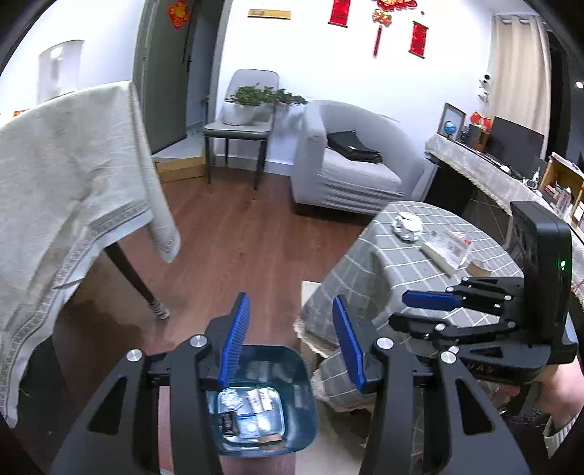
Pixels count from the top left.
Tell me if the dark teal plastic trash bin near <292, 365> is beyond 0.7 feet from the camera. Yes or no?

Yes

how much further back is the surface at <367, 146> compared to the crumpled foil ball near <407, 226>
I need it in feet.

3.5 feet farther.

Looking at this photo, what's the depth of the surface at <394, 78> (feet)?

Maybe 3.9 feet.

